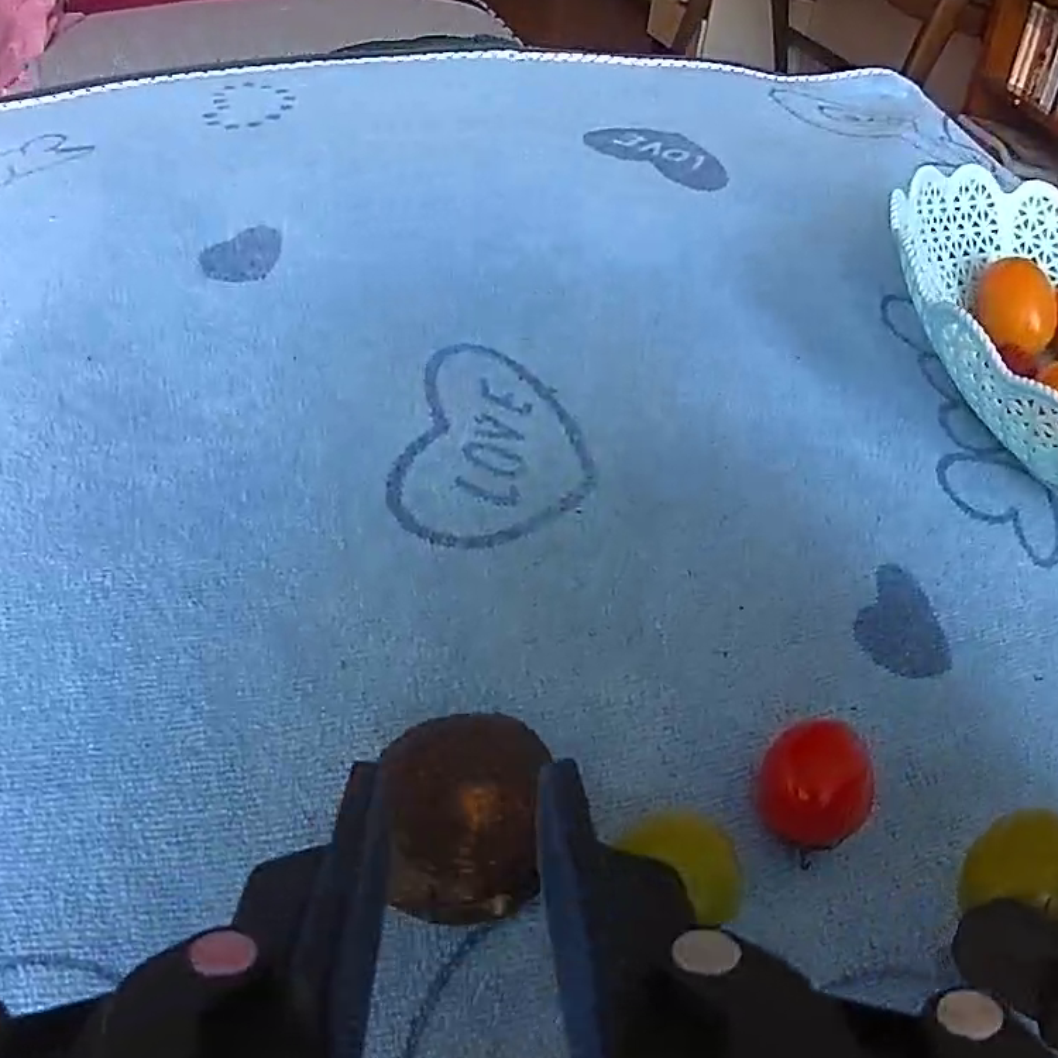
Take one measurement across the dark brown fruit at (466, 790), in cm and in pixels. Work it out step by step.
Physical span ~ 3.9 cm
Edge pixels: (466, 714), (466, 926)
Span in the image = 926 - 714 = 212 px
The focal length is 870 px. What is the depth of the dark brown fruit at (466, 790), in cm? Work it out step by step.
Distance from the camera = focal length * physical span / span in the image = 870 * 3.9 / 212 = 16.0 cm
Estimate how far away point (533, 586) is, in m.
0.215
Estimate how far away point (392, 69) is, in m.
0.441
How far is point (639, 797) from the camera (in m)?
0.181
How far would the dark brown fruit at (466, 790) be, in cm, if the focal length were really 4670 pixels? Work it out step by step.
Distance from the camera = focal length * physical span / span in the image = 4670 * 3.9 / 212 = 85.9 cm
